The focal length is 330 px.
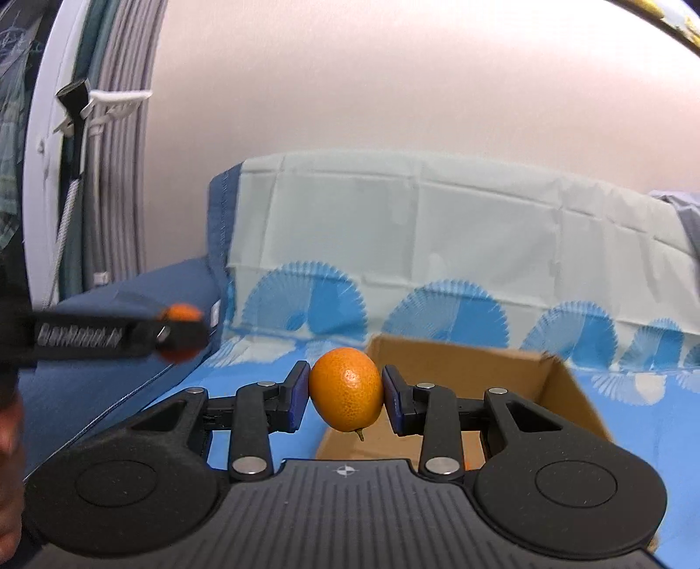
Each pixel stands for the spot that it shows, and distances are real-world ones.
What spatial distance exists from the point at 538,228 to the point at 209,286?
0.710 metres

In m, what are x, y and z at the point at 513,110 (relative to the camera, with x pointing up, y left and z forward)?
(0.483, -0.439, 0.680)

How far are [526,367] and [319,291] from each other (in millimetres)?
425

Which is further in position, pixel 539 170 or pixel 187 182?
pixel 187 182

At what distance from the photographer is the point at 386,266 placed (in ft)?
2.134

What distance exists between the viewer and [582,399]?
0.993 ft

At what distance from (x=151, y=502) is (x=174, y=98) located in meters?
1.174

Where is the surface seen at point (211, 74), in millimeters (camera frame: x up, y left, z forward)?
(689, 421, 791)

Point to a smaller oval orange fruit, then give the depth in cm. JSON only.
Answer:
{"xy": [347, 390], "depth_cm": 12.1}

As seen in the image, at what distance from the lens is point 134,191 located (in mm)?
883

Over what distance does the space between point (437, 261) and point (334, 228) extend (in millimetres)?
219

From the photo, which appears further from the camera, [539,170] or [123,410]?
[539,170]

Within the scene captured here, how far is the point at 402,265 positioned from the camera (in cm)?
64.5

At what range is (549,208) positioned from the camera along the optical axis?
0.587 metres

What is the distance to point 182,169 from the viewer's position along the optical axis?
0.891 m

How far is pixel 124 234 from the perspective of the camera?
0.873 m

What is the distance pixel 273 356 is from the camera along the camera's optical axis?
0.654 m
